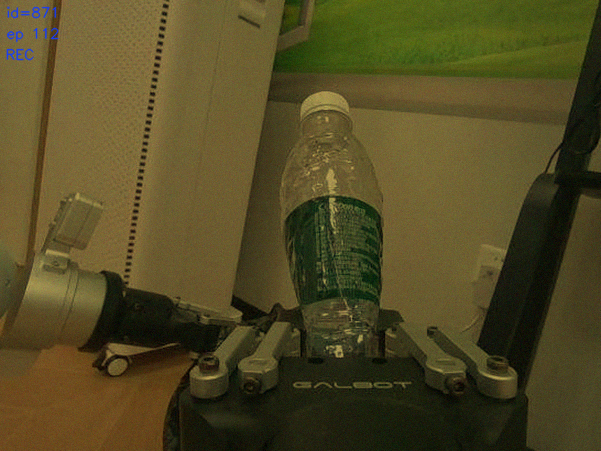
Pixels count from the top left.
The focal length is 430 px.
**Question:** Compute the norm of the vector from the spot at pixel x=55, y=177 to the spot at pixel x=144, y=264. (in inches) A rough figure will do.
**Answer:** approx 17 inches

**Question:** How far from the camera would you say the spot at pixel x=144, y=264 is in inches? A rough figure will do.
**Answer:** 35 inches, roughly.

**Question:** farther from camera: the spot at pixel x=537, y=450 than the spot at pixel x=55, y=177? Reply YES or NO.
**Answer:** NO

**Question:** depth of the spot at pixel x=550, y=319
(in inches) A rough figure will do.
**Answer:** Roughly 31 inches.

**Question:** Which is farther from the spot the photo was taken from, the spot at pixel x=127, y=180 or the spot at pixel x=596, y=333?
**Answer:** It would be the spot at pixel x=127, y=180.

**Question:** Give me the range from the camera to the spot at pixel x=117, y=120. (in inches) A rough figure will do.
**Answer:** 36 inches, roughly.

